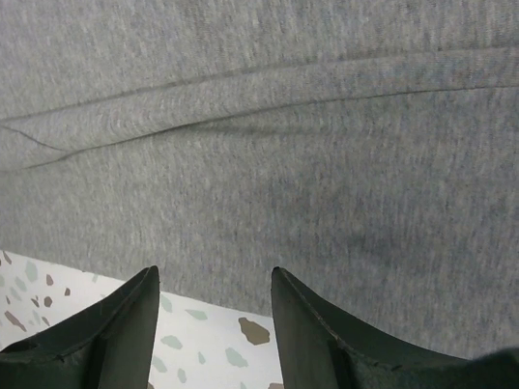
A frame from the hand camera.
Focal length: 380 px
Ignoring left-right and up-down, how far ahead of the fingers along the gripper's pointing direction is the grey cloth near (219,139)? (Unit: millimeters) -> Looks like 68 millimeters.
